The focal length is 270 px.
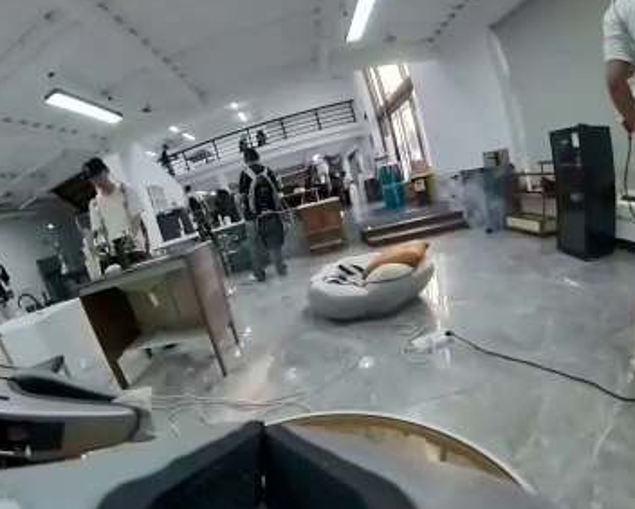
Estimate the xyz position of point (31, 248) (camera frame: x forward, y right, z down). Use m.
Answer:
(4.075, -6.243, -0.338)

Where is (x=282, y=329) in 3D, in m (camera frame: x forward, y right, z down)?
(1.995, -0.254, 0.561)

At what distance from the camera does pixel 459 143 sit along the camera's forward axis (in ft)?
14.53

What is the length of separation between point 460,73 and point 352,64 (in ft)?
5.38

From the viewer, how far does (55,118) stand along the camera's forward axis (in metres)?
2.51

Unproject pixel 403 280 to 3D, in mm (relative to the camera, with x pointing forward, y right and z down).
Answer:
(1723, 537, 156)

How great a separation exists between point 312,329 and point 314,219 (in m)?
2.56

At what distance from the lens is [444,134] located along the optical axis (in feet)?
15.59

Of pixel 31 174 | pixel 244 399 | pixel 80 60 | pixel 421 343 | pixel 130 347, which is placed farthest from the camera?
pixel 31 174

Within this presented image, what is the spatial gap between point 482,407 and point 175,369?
1.84 metres

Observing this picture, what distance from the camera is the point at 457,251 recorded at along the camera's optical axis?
9.716 ft

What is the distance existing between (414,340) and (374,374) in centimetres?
35.4

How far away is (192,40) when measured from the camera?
2540 mm

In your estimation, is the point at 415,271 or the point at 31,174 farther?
the point at 31,174

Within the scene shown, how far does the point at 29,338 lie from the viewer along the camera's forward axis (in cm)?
153.2

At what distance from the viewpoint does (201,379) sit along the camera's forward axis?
148.2 centimetres

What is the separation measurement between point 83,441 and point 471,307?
2.00 meters

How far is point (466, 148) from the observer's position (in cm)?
428.9

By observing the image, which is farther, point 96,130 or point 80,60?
point 96,130

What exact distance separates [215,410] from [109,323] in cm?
106.3

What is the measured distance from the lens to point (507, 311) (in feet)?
5.22

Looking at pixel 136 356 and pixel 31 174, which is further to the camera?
pixel 31 174

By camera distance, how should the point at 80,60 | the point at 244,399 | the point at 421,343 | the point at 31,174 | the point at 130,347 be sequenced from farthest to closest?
the point at 31,174
the point at 80,60
the point at 130,347
the point at 421,343
the point at 244,399
